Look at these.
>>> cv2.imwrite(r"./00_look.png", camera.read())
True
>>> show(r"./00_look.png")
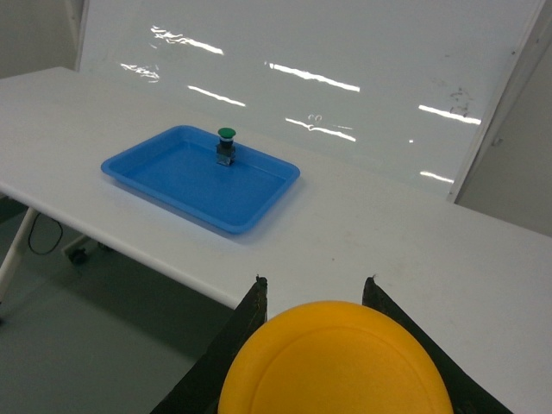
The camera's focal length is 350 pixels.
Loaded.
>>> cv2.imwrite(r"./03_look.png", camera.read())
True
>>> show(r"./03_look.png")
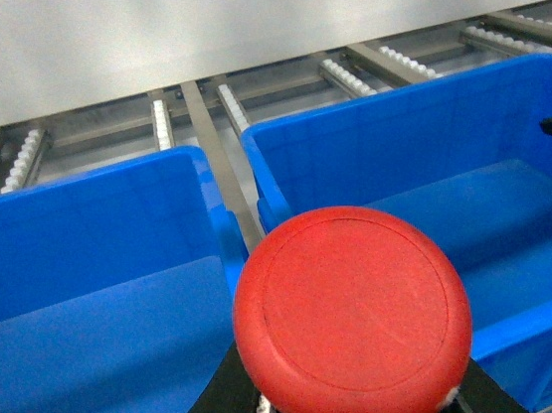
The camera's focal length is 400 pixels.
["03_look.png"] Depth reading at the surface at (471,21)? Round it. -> 114 centimetres
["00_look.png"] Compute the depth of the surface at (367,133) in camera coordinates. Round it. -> 83 centimetres
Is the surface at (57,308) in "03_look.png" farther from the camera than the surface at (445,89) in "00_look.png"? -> nope
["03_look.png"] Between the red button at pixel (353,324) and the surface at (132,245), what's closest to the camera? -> the red button at pixel (353,324)
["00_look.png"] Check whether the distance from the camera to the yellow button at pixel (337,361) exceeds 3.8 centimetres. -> yep
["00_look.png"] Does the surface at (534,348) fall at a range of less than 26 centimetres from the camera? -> nope
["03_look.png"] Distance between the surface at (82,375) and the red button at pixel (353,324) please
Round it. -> 45 centimetres
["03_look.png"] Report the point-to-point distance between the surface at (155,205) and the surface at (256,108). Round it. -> 67 centimetres
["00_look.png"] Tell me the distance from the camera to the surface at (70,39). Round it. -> 109 centimetres
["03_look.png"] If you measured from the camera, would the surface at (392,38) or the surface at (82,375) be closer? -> the surface at (82,375)
